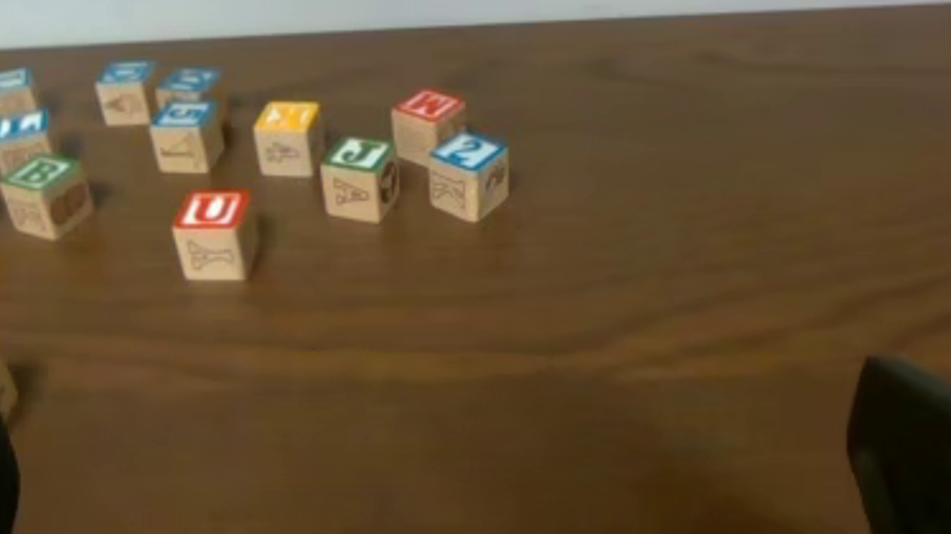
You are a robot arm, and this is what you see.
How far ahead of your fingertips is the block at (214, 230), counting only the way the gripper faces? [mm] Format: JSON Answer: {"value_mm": 250}
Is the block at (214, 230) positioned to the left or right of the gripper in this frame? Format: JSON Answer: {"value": "left"}
